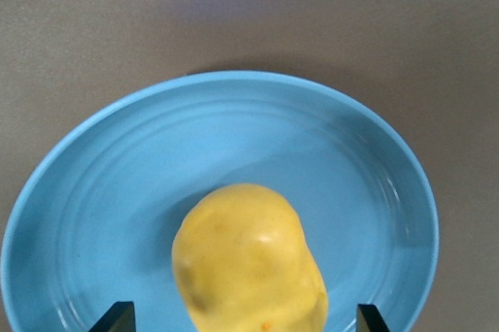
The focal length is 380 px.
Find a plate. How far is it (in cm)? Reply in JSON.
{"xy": [100, 210], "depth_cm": 16.9}
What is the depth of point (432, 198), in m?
0.177
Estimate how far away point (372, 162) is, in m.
0.180
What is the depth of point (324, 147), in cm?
17.6
